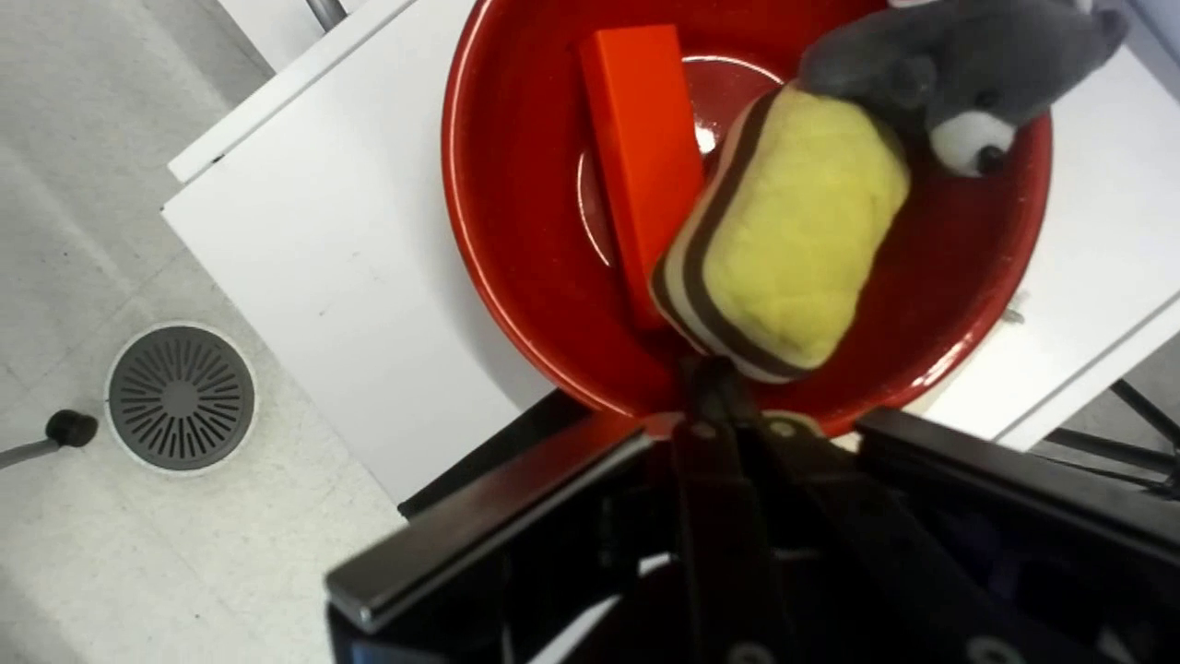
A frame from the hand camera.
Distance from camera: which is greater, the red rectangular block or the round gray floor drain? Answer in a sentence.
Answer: Of the red rectangular block and the round gray floor drain, the more distant from the viewpoint is the round gray floor drain.
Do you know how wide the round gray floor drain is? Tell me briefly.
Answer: The round gray floor drain is roughly 22.9 centimeters across.
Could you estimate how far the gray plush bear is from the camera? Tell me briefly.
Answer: The depth of the gray plush bear is 16.4 centimeters.
